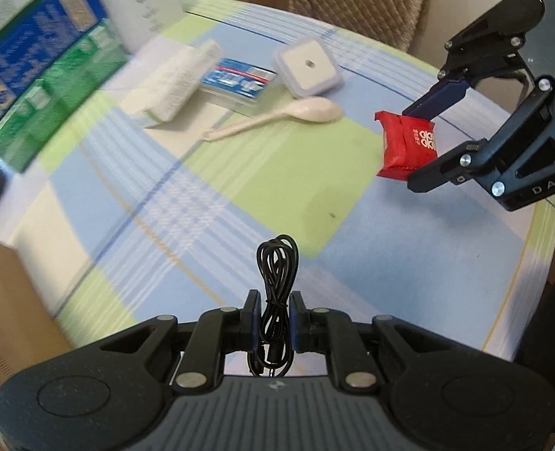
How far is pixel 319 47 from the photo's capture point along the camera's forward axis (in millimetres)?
261

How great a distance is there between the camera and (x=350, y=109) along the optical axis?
0.868ft

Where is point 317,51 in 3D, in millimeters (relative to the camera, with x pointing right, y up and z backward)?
(42, 179, -261)

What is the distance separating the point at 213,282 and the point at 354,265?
0.353 ft

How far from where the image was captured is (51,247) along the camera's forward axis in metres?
0.252

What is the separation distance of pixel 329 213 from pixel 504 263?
162 mm

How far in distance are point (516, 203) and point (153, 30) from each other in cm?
51.3

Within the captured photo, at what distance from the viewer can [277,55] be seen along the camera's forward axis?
25.5 centimetres

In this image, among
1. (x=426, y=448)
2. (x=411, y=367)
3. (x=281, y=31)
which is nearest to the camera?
(x=426, y=448)

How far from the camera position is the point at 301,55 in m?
0.259

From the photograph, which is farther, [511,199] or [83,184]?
[83,184]

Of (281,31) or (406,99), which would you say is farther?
(281,31)

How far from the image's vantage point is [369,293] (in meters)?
0.201

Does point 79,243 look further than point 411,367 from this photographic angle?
Yes

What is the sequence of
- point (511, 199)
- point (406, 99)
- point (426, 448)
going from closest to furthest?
1. point (426, 448)
2. point (511, 199)
3. point (406, 99)

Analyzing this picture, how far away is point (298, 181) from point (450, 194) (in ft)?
0.440

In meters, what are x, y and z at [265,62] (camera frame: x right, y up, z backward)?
(-0.014, 0.192, -0.305)

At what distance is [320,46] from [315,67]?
2.6 centimetres

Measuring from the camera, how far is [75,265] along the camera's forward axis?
9.48 inches

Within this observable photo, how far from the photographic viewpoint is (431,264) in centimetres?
20.1

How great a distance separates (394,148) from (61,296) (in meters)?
0.323

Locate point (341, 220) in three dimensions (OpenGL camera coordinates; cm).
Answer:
(5.0, 0.4, -22.4)

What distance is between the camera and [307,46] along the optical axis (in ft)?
0.847
